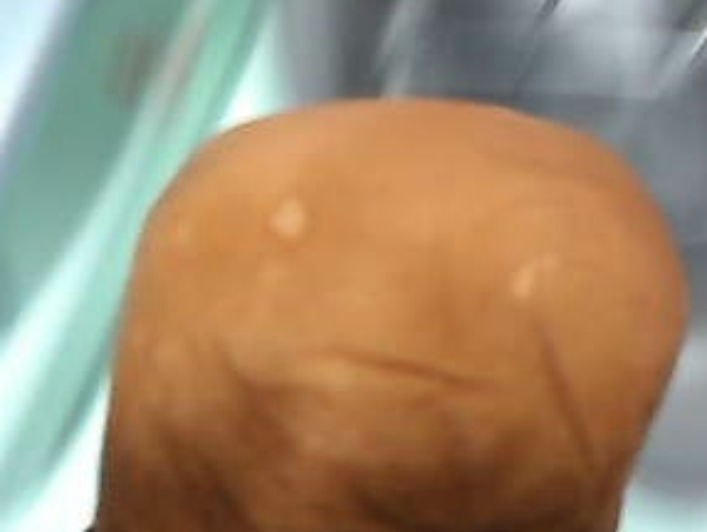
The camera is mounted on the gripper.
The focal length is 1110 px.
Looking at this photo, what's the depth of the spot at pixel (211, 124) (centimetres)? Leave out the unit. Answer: 25.2
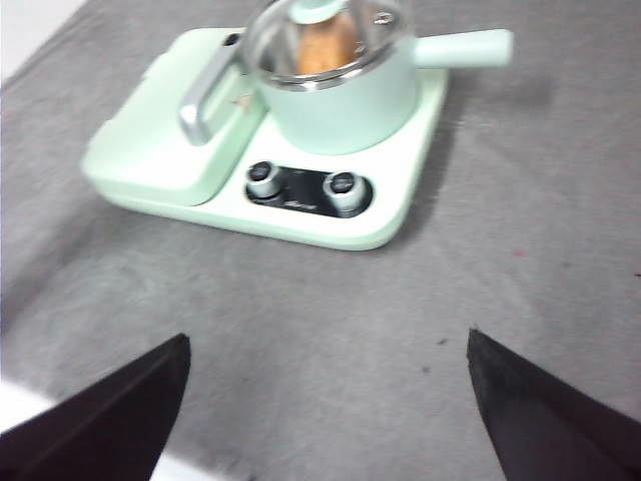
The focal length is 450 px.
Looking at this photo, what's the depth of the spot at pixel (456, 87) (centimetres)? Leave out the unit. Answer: 53.4
